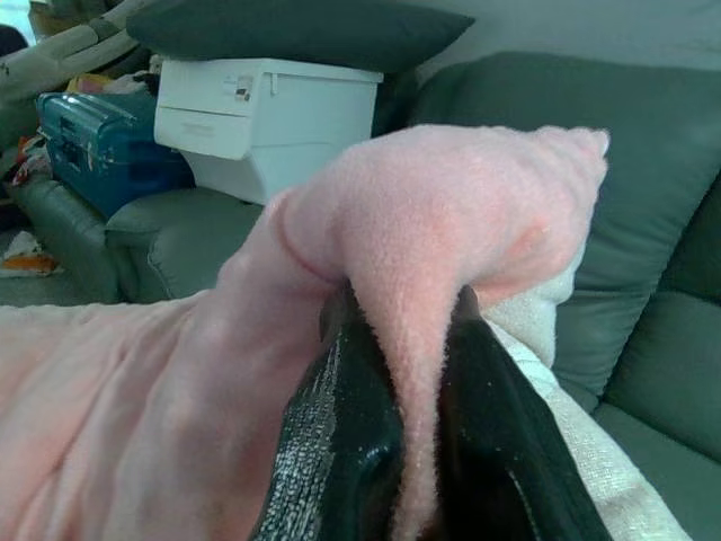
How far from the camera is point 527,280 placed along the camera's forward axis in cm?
11.1

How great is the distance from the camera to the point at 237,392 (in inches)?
4.37

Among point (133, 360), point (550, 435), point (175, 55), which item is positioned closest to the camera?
point (550, 435)

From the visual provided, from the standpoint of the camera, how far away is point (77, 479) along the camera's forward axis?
159mm

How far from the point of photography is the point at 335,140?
1026mm

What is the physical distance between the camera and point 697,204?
2.550 ft

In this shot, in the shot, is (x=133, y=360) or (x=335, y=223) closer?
(x=335, y=223)

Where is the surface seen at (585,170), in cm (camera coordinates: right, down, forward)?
(6.3, -2.6, 12.7)

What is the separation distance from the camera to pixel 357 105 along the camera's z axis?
1048 millimetres

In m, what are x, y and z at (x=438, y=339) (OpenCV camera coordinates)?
(0.011, 0.011, 0.065)

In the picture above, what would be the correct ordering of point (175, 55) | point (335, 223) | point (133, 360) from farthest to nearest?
1. point (175, 55)
2. point (133, 360)
3. point (335, 223)

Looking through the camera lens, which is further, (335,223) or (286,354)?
(286,354)

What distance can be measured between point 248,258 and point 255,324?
0.057 ft

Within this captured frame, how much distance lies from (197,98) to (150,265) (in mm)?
366

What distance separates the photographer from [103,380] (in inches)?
7.32

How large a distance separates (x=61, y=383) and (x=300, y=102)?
826mm

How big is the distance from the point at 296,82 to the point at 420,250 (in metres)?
0.917

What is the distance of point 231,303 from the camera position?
119 millimetres

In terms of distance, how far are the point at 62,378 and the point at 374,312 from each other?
17.9 cm

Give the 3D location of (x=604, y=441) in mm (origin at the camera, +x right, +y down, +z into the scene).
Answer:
(54, 39, 101)

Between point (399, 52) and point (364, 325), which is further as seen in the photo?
point (399, 52)

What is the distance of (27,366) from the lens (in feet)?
0.650
